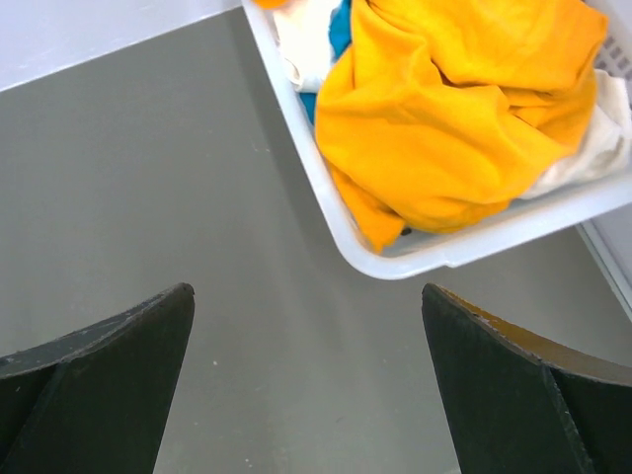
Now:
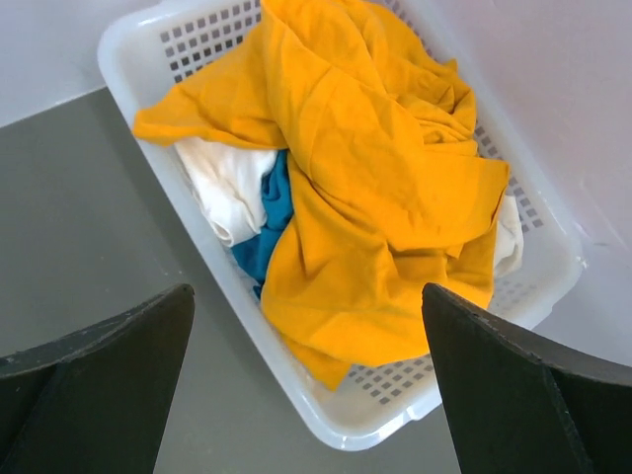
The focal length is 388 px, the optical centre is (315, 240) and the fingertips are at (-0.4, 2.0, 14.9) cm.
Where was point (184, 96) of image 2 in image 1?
out of view
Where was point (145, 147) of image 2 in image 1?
[250, 11]
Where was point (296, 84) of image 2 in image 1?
out of view
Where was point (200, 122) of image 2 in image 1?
out of view
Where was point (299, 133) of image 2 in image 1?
out of view
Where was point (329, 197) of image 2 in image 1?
[383, 12]
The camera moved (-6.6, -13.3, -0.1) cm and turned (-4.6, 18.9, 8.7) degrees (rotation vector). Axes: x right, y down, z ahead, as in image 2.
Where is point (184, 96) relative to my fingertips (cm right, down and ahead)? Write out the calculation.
In image 1: out of view, so can't triangulate
Depth by eye ≈ 27.2 cm
Right of the camera ≈ -9.3 cm
Down from the camera ≈ -10.2 cm
Offset = (right, down, depth) − fingertips = (-9.3, -10.2, 27.2) − (-0.4, 2.0, 14.9) = (-8.9, -12.2, 12.3) cm
Between the fingers? no
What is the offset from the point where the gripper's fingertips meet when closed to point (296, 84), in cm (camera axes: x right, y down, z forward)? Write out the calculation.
In image 1: out of view, so can't triangulate
Depth by eye ≈ 20.8 cm
Right of the camera = (x − centre x) × depth ÷ focal length = (296 − 315) × 20.8 ÷ 388 = -1.0 cm
Down from the camera = (y − centre y) × depth ÷ focal length = (84 − 240) × 20.8 ÷ 388 = -8.4 cm
Offset = (right, down, depth) − fingertips = (-1.0, -8.4, 20.8) − (-0.4, 2.0, 14.9) = (-0.6, -10.4, 5.9) cm
Between the fingers? no
